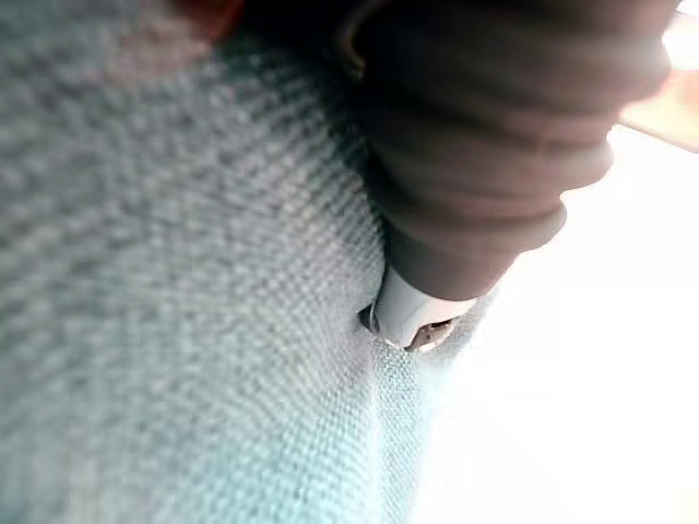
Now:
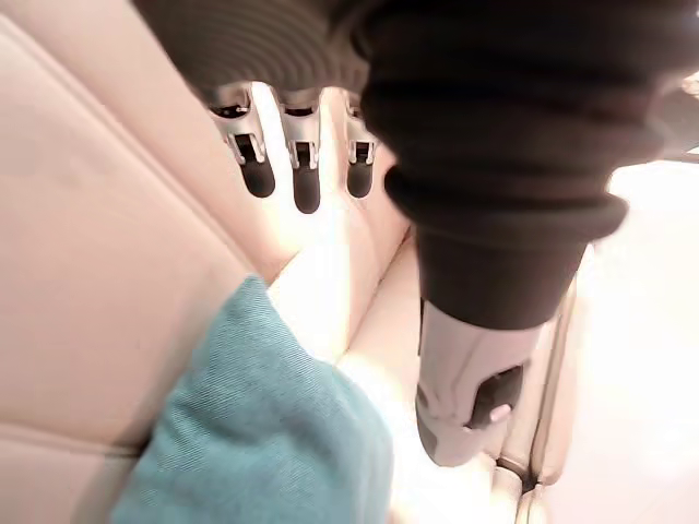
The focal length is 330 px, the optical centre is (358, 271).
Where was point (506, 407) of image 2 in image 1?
on the gripper
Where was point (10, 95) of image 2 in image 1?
out of view
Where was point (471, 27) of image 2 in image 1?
on the gripper
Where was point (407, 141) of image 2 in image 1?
on the gripper
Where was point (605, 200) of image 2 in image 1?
on the gripper
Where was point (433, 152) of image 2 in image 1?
on the gripper
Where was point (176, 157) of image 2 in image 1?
out of view
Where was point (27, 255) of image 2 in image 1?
out of view
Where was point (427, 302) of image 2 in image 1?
on the gripper
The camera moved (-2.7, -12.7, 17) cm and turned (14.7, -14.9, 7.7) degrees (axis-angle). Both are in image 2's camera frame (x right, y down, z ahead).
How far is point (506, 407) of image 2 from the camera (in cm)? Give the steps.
Match in image 1: it moves with the camera, so can't triangulate
Depth by eye ~ 9.1 cm
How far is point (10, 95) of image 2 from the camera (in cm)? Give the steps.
Match in image 1: out of view, so can't triangulate
Depth by eye ~ 16.4 cm
